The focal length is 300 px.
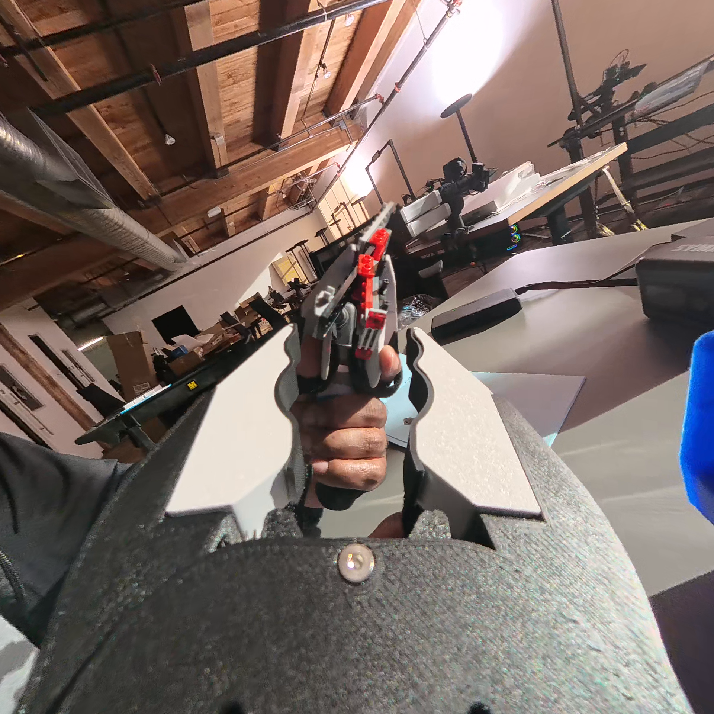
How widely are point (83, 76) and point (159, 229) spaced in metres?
2.363

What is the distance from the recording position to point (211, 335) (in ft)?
8.649

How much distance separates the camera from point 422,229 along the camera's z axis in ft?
4.034

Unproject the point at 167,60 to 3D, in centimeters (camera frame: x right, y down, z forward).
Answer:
(-188.4, -295.1, 298.4)

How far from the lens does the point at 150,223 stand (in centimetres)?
482.1

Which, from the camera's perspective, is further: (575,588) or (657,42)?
(657,42)

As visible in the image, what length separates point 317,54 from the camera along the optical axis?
4.119m

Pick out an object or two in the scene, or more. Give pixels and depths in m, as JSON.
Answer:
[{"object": "light blue instruction sheet", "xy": [539, 398], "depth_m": 0.262}]

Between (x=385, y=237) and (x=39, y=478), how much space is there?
1.199ft

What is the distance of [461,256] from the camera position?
4.176ft

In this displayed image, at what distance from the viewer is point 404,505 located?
0.225 meters

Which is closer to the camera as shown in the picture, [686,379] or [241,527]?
[241,527]

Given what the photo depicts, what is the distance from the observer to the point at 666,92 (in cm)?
176.8

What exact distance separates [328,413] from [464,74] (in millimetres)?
5238

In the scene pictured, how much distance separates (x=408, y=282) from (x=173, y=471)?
1.378 m

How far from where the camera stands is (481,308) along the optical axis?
0.440m

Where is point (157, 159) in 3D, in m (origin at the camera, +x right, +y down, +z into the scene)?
(-2.907, -2.880, 4.365)

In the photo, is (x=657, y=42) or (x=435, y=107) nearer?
(x=657, y=42)
